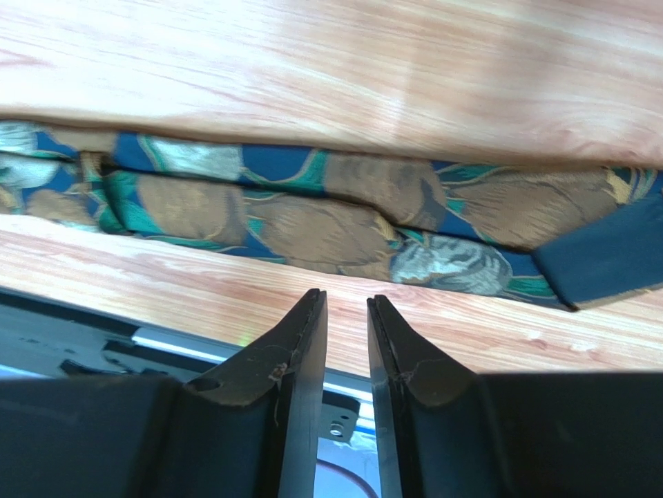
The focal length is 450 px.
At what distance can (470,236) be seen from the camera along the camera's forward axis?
0.182 metres

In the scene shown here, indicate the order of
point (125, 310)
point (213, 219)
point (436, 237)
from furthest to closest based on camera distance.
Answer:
1. point (125, 310)
2. point (213, 219)
3. point (436, 237)

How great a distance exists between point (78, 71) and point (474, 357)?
237 millimetres

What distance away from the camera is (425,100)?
0.479 ft

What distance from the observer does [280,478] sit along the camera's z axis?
0.232ft

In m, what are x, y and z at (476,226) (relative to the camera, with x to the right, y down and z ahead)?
(0.059, -0.009, 0.179)

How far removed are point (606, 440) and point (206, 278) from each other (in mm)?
242

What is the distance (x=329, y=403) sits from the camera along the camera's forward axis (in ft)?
1.116

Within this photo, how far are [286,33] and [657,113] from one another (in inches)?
4.62

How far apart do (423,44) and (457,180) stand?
0.053m

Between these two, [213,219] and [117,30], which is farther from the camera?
[213,219]

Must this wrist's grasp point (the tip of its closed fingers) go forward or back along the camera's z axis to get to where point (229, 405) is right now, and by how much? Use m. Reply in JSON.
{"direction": "back", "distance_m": 0.105}

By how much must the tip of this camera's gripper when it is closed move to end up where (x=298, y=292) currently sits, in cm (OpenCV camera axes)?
(-2.3, 0.7, 9.6)

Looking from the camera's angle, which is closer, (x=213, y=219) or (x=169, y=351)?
(x=213, y=219)

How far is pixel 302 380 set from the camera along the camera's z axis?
94 mm

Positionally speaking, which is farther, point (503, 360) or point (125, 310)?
point (125, 310)

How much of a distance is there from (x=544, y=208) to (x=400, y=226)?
0.056 metres

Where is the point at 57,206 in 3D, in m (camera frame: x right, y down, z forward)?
(-0.131, -0.020, 0.217)

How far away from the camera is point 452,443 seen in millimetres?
45

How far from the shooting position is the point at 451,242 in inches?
7.28

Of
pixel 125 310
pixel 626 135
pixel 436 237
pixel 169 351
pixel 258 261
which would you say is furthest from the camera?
pixel 169 351

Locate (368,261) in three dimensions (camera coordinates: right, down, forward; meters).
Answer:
(0.017, 0.005, 0.202)

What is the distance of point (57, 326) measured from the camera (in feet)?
1.137

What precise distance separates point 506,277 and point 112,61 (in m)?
0.177

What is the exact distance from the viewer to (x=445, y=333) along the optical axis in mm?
245

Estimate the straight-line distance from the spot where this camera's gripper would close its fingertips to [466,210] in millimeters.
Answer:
64

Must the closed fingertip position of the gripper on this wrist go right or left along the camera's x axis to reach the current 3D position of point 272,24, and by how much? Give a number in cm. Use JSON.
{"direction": "left", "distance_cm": 2.3}
